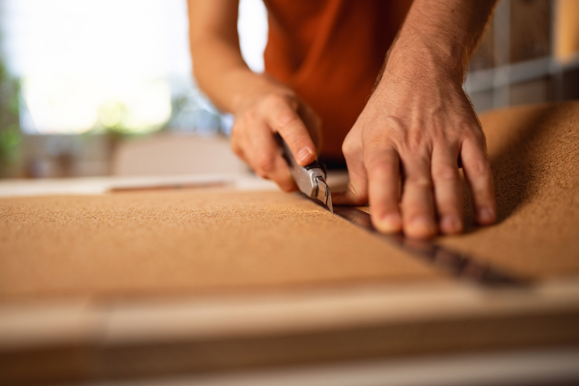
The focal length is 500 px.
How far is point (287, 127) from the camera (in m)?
0.509
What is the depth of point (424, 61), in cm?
44.1
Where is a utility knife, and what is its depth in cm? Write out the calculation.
Pixel: (307, 176)
Endpoints: (275, 134), (333, 214)
Size in the image = sqrt((333 - 275)^2 + (214 - 134)^2) = 99 px
True size ≈ 9.0 cm
Depth = focal length * true size / size in the image = 500 * 9.0 / 99 = 45.5 cm
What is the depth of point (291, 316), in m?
0.229
